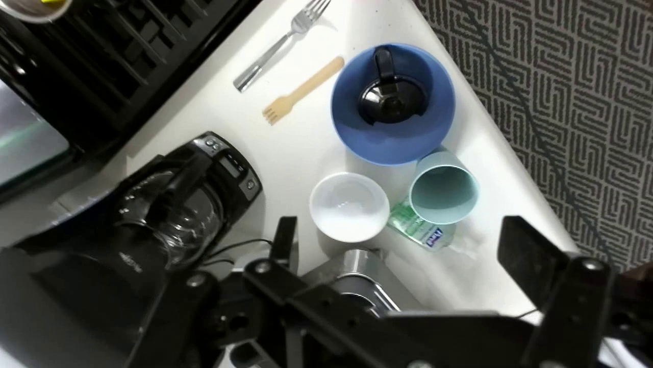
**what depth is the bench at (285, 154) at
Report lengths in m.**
0.649

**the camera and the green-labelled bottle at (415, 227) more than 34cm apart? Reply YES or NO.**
YES

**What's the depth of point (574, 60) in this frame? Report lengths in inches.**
52.8

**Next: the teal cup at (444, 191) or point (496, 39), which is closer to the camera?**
teal cup at (444, 191)

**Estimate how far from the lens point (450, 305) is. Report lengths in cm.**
73.4

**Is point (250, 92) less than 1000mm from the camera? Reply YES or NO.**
YES

